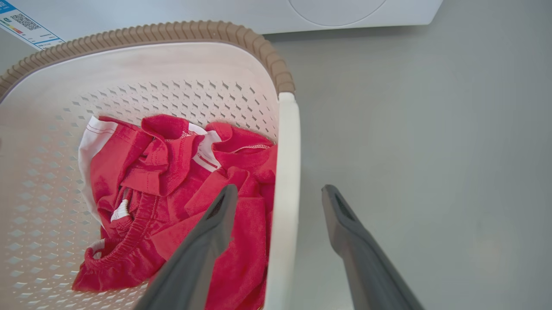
Input: the depth at the point at 306,83?
Output: 279 millimetres.
Input: 600 millimetres: is the point at 208,172 farther than that from the camera? Write 1 for yes and 0 for no.
Output: 0
Input: Depth estimate for the point at 319,164, please.
Output: 253 millimetres.
Input: Work out whether the point at 126,42 or the point at 150,243 is the more distant one.
Output: The point at 150,243.
Input: How far does the point at 83,117 lie from the point of view of this shot?
Output: 237 millimetres.
Input: what is distance between the point at 306,83 and the point at 150,243
Output: 272 millimetres.
Input: Does the point at 323,252 fall at a range of less than 100 millimetres from the camera? Write 1 for yes and 0 for no.
Output: 0
